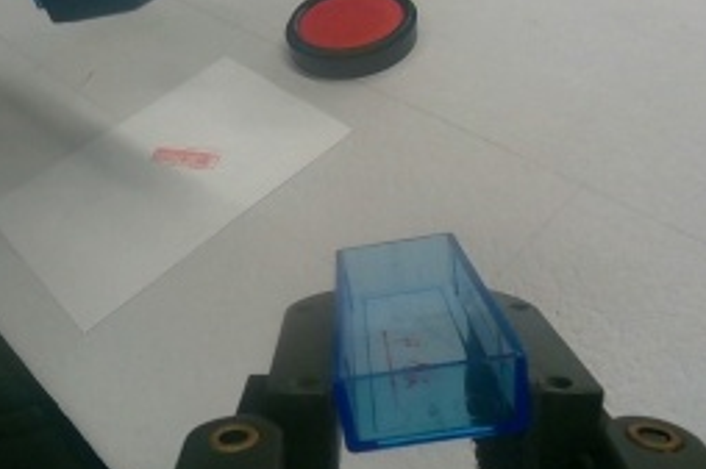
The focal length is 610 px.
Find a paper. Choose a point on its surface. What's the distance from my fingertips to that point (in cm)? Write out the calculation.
Where the fingertips would meet: at (399, 342), depth ~ 11.2 cm
Paper: at (118, 212), depth ~ 27.4 cm
Ahead = object depth - fingertip depth = 27.4 - 11.2 = 16.2 cm
Right of the fingertips ~ -11.5 cm
Down from the fingertips ~ -5.0 cm
Distance = sqrt(ahead**2 + right**2 + down**2) = sqrt(16.2**2 + (-11.5)**2 + (-5.0)**2) = 20.5 cm
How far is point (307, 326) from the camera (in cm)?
9.8
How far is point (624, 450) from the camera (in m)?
0.068
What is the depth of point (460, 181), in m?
0.254
